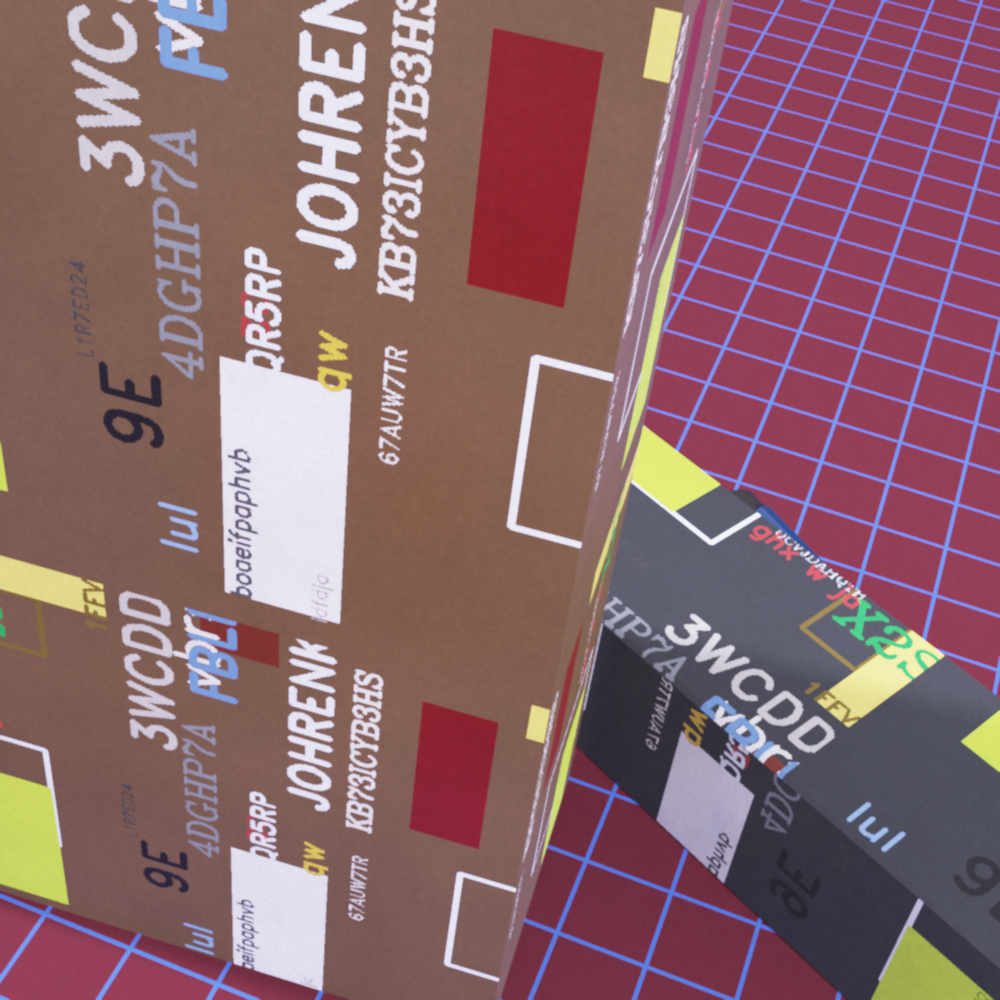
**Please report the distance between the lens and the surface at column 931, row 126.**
50.0 cm

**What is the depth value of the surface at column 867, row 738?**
26.8 cm

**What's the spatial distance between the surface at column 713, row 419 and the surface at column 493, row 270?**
22.8 cm

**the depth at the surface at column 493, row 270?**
16.1 cm

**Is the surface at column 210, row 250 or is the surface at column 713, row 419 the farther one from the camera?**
the surface at column 713, row 419

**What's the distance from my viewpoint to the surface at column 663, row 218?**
17.6 cm

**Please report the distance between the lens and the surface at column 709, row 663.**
27.6 cm

